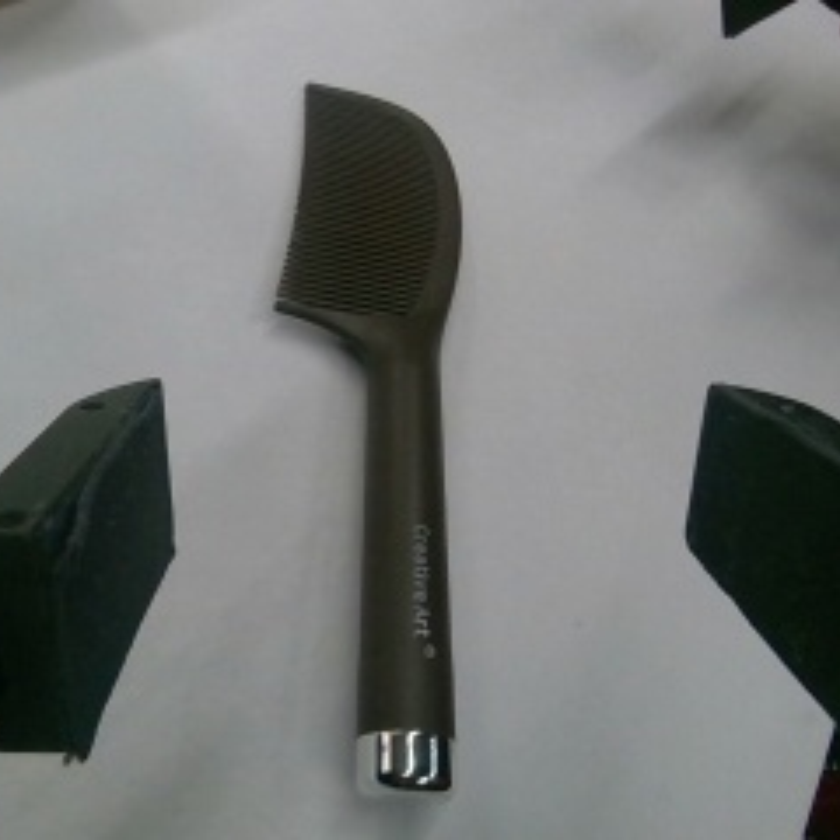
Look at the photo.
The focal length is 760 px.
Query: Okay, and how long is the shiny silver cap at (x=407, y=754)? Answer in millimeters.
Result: 16
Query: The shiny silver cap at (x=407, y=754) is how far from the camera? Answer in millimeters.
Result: 135
